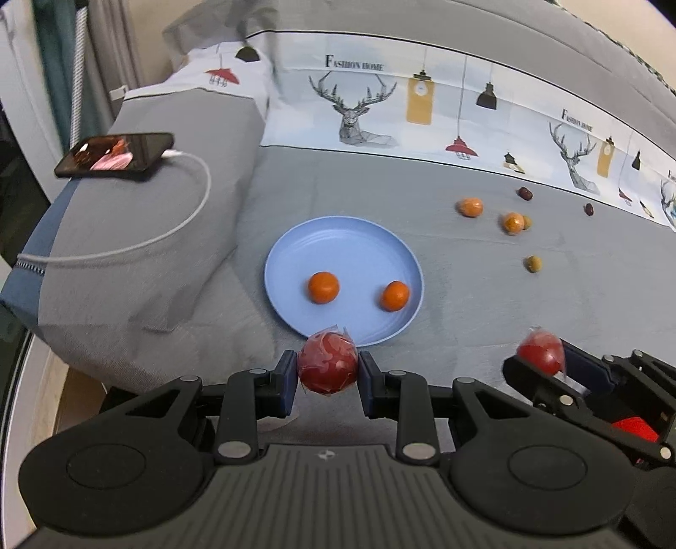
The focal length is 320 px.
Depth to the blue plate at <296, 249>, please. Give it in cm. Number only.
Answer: 42.1
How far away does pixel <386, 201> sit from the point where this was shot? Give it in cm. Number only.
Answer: 50.8
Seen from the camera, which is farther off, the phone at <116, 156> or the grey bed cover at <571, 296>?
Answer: grey bed cover
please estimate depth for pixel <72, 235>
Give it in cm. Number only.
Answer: 22.2
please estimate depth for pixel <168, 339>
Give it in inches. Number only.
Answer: 9.8
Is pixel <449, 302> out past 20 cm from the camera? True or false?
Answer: true
